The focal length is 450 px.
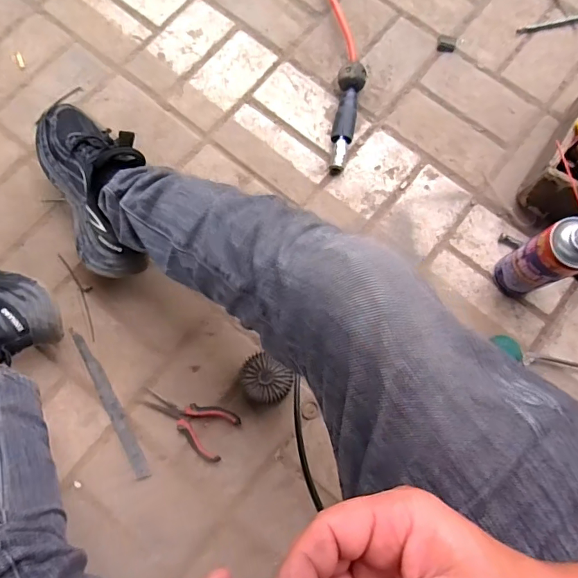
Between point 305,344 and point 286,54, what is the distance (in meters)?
0.594

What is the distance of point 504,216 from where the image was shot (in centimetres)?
69.0

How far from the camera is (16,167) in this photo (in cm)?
71.1

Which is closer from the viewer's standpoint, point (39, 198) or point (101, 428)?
point (101, 428)

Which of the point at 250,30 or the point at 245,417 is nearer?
the point at 245,417

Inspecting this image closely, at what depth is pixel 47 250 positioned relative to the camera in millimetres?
676

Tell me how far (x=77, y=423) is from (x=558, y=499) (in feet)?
1.879

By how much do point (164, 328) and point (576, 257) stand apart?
54.2 centimetres

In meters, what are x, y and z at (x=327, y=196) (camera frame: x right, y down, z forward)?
(0.061, -0.145, 0.700)

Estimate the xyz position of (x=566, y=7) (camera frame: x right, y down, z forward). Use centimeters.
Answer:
(47.6, -48.2, 76.6)

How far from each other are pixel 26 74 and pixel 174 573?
0.796 m

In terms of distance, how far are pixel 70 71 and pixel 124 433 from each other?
1.931 ft

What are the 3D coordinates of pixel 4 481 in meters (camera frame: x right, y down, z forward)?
(-0.255, 0.173, 0.402)

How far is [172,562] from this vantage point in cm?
58.1

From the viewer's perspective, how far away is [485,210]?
69.4cm

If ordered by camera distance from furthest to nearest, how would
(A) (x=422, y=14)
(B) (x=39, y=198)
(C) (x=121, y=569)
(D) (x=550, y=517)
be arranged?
(A) (x=422, y=14) > (B) (x=39, y=198) > (C) (x=121, y=569) > (D) (x=550, y=517)

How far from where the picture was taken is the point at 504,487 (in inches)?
11.74

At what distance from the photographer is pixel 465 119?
0.741 meters

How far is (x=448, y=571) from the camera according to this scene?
18.1 centimetres

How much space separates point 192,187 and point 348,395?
306mm

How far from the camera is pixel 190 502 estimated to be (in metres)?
0.594

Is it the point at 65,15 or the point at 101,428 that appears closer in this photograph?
the point at 101,428

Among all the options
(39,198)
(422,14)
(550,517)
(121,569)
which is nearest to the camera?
(550,517)
